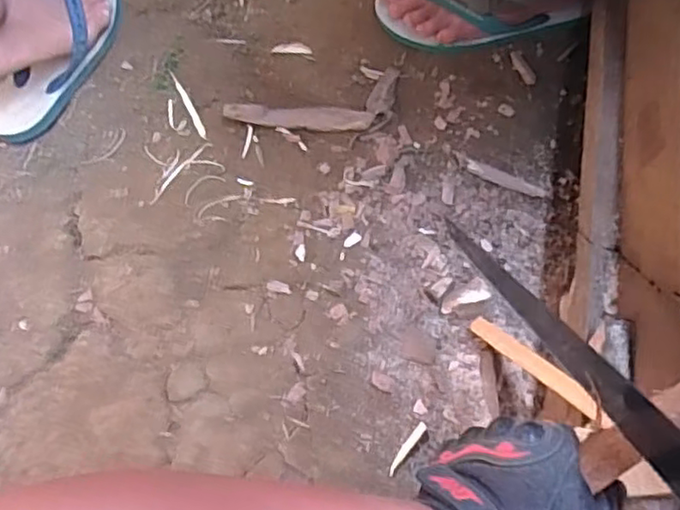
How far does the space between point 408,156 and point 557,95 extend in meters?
0.202

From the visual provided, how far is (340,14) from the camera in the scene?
0.812 m

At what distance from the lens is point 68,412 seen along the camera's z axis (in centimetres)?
65.1

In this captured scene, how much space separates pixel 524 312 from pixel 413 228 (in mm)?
236

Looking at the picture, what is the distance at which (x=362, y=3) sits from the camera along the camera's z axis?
0.816 m

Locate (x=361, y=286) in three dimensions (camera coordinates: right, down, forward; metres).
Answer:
(0.023, 0.034, 0.697)

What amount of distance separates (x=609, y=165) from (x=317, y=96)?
338 millimetres

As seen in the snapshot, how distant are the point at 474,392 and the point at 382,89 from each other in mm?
363

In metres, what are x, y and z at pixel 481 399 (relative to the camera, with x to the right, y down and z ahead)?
(0.142, 0.145, 0.651)

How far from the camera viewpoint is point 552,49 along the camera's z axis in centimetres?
79.7

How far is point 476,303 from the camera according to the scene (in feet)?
2.216

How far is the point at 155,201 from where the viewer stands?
74.3 cm

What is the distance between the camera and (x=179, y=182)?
0.752 meters

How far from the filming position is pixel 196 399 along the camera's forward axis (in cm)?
65.3

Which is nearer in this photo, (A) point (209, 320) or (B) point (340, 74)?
(A) point (209, 320)

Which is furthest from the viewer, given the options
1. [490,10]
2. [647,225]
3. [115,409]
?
[490,10]

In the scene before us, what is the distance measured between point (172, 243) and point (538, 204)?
0.411 meters

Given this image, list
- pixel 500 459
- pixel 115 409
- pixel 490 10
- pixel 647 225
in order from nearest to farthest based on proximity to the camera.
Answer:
pixel 500 459
pixel 647 225
pixel 115 409
pixel 490 10

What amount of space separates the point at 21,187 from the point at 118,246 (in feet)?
0.470

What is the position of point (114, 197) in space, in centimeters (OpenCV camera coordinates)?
(-25.7, -6.5, 74.9)

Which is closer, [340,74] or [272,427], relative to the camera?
[272,427]

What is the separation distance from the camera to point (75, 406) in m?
0.654

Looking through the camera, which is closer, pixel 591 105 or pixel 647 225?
pixel 647 225
